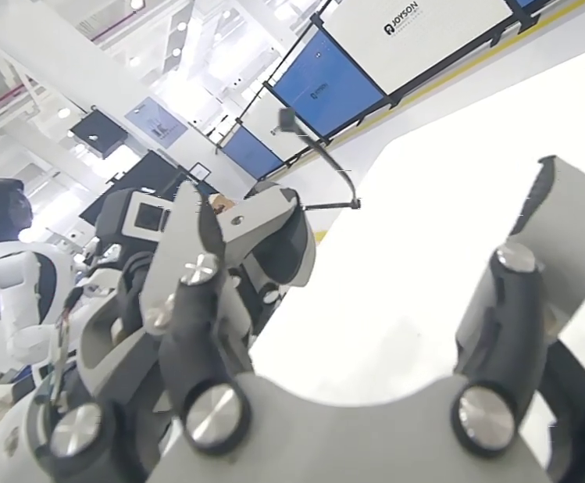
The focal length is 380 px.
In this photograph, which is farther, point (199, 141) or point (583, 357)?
point (199, 141)

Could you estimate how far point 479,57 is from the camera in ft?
6.562

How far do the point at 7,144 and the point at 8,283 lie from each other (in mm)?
5943

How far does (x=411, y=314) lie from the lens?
351 mm

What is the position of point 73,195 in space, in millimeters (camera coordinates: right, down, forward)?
(-3415, -823, 6431)

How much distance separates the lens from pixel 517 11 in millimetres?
1741

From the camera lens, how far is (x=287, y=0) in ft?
20.993

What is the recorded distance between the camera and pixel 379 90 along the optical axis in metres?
2.811

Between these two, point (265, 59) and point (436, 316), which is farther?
point (265, 59)

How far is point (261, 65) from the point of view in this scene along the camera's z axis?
6.915 m

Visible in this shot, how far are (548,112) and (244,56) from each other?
24.589 feet

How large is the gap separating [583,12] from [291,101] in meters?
2.627

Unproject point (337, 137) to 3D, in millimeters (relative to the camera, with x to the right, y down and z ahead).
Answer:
(511, -1090, 3554)

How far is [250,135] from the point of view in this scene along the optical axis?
172.60 inches

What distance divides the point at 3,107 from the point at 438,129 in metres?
7.036

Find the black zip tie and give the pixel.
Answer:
(334,159)

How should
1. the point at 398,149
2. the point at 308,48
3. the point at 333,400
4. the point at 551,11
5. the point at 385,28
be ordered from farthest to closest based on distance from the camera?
the point at 308,48 → the point at 385,28 → the point at 551,11 → the point at 398,149 → the point at 333,400

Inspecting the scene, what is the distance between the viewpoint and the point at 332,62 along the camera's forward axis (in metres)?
2.841
